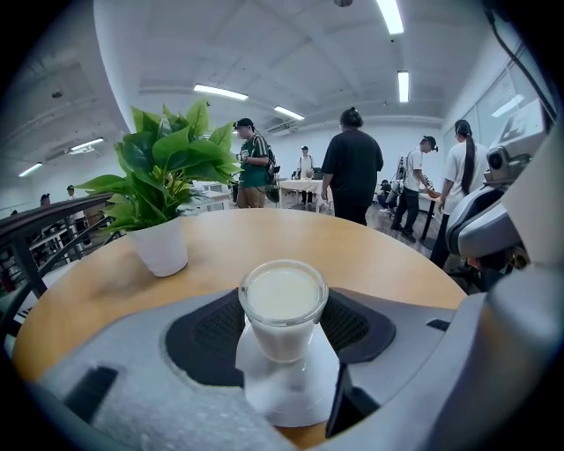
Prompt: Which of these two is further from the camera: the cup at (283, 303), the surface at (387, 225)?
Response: surface at (387, 225)

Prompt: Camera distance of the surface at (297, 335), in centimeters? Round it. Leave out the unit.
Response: 7

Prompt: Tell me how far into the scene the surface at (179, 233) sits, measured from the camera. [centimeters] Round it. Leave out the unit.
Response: 20

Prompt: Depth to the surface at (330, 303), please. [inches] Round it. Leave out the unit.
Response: 3

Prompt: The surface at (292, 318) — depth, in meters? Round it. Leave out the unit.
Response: 0.06

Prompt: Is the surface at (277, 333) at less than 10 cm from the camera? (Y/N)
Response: Y

